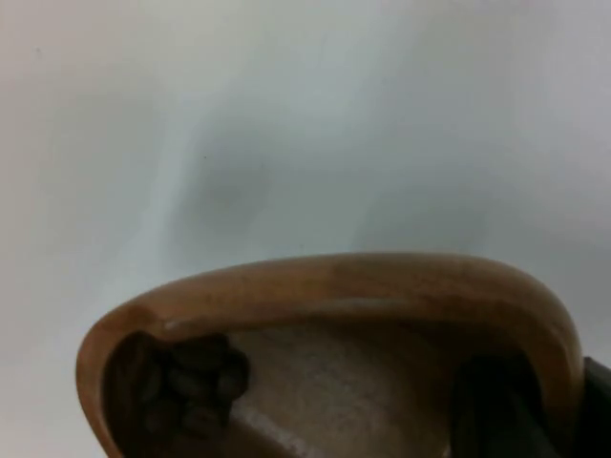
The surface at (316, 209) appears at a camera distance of 20 cm.
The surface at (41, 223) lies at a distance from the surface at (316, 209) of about 9 cm.
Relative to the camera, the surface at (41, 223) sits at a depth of 20 cm.
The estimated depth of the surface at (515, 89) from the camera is 19 cm.
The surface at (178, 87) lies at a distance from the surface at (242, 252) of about 6 cm.
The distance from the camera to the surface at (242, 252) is 20 cm.
